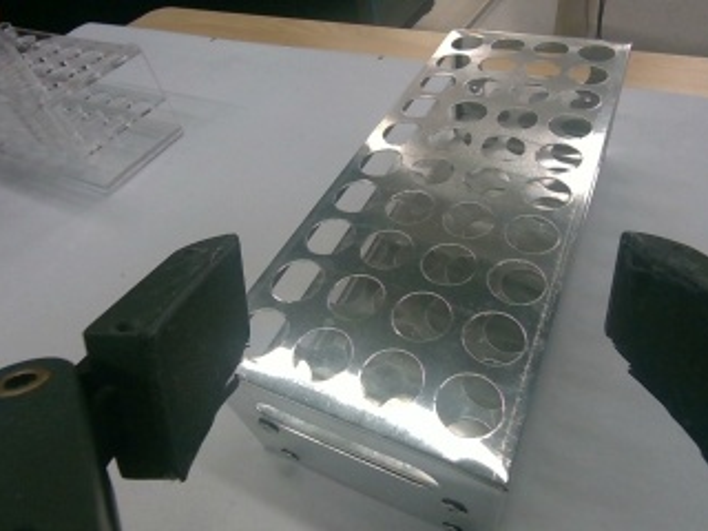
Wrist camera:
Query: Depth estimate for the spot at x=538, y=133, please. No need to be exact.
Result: 8 inches
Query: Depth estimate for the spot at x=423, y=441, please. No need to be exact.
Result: 5 inches
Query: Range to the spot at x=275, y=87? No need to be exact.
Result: 17 inches
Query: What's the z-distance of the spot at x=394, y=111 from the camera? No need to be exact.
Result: 9 inches
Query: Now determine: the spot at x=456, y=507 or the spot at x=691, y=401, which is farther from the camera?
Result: The spot at x=456, y=507
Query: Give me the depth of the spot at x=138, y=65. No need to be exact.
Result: 20 inches
